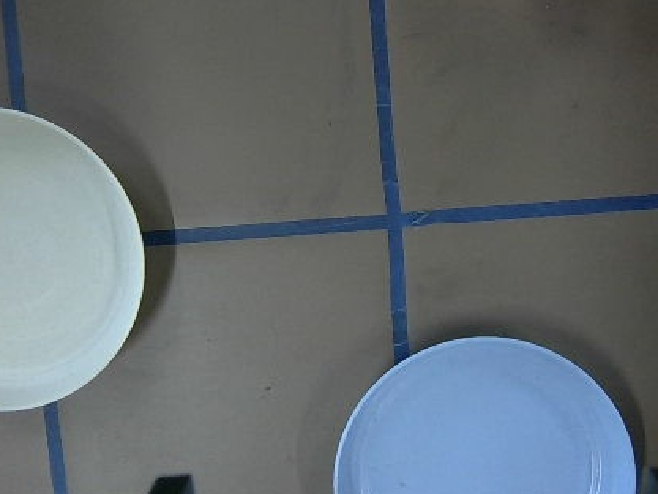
**How far is the blue plate at (486, 467) from where the picture was taken, in inches?**
It's about 20.1 inches away.

**What's the range from the camera to point (598, 201), in inches?**
About 19.0 inches.

**If I drew a straight line from the blue plate at (486, 467) to point (598, 201), how long would it be, in inches?**
They're about 7.9 inches apart.

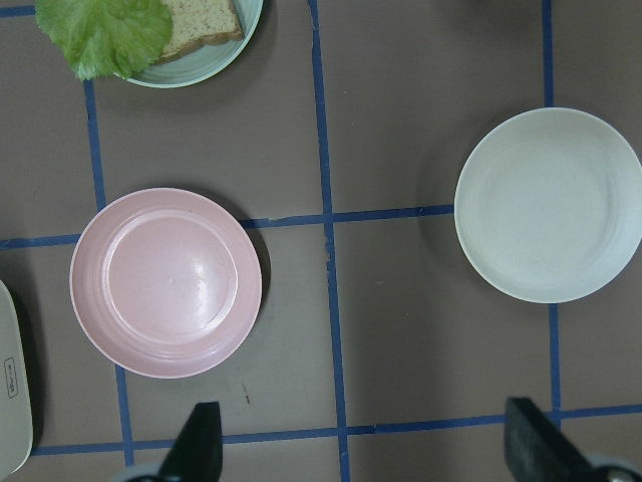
**How far is point (510, 126) from where the picture was taken, in inches?**
It's about 18.8 inches away.

**What's the range from the camera to the cream plate at (550, 203), in inches?**
About 19.8 inches.

**If I drew a straight line from the cream plate at (550, 203) to the pink plate at (166, 282), how long would it be, in inches?**
They're about 16.9 inches apart.

